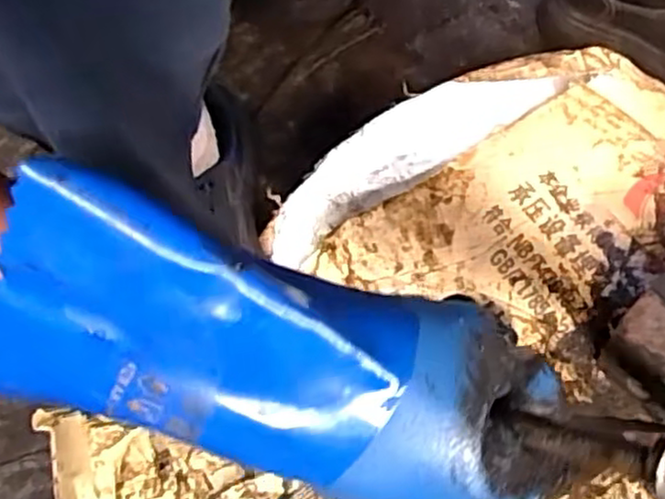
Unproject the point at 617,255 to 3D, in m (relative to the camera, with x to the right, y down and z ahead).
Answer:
(0.211, 0.004, 0.500)

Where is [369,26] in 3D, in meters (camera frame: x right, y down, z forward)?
(0.037, -0.197, 0.658)

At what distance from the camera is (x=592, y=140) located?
52.9 centimetres

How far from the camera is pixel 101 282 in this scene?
198 mm

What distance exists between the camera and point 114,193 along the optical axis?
7.47 inches

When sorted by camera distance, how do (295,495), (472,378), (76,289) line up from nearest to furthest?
1. (76,289)
2. (472,378)
3. (295,495)

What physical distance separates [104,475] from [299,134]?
311 mm

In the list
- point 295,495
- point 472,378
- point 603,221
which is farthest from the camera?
point 603,221

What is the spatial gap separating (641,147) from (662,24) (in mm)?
100

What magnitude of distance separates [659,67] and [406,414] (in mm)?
478

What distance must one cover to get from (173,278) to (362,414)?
0.222ft

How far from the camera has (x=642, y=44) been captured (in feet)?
1.853

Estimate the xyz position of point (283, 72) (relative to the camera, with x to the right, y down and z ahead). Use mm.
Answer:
(-38, -152, 651)

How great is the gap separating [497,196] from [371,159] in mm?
105

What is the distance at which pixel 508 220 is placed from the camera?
1.721 feet

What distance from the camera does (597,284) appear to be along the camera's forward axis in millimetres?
487

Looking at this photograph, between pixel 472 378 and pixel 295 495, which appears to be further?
pixel 295 495

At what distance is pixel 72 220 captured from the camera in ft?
0.623

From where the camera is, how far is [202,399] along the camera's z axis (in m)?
0.213

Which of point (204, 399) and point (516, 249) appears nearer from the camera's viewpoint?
point (204, 399)

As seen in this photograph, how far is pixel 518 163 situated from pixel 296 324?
375 mm

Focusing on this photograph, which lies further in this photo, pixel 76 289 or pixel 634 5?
pixel 634 5

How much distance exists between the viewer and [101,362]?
0.697ft
